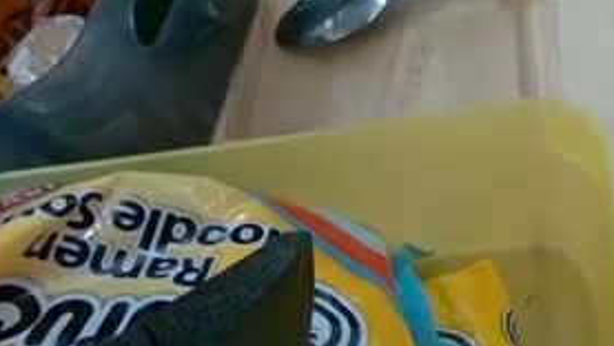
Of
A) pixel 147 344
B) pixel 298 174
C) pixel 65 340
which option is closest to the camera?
pixel 147 344

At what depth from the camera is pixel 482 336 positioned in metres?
0.183

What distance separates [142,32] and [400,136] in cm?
10.7

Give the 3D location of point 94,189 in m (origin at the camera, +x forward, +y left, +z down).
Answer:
(0.152, 0.041, 0.003)

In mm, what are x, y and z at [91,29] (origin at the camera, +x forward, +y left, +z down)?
(225, 63, -43)

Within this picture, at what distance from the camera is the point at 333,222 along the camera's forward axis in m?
0.165

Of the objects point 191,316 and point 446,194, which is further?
point 446,194

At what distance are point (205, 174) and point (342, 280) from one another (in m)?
0.067

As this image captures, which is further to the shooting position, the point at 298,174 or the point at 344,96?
the point at 344,96

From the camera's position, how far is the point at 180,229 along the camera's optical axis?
0.500 feet

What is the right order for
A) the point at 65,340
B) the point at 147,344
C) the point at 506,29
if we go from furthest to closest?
1. the point at 506,29
2. the point at 65,340
3. the point at 147,344

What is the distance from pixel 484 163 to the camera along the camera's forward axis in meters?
0.185

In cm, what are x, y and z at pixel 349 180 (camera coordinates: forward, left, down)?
(19.5, -1.2, 0.2)

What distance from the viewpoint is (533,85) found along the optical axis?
246mm

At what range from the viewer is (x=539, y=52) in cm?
25.2

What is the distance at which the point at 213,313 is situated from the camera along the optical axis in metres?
0.080

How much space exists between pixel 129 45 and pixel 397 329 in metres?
0.142

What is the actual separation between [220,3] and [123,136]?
3.03 inches

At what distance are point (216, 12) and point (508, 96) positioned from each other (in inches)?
4.71

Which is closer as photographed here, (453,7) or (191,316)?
(191,316)

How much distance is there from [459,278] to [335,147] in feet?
0.167

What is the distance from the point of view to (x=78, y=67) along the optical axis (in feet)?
0.739

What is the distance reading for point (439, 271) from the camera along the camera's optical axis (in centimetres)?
21.9
